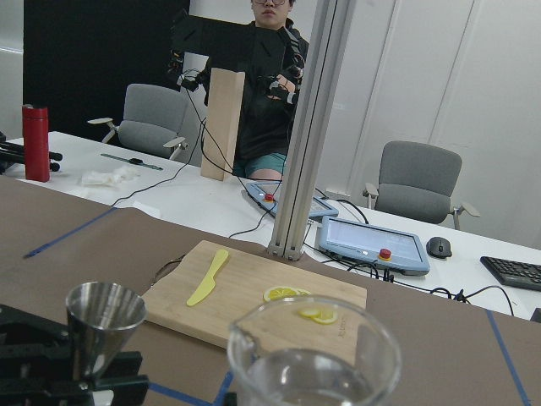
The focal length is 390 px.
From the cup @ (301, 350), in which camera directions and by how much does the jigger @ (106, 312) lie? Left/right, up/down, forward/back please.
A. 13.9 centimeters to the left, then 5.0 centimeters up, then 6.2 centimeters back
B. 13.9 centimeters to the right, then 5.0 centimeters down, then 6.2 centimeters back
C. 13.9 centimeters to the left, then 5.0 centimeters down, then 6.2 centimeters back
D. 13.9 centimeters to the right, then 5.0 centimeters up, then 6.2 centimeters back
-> A
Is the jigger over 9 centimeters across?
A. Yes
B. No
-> B
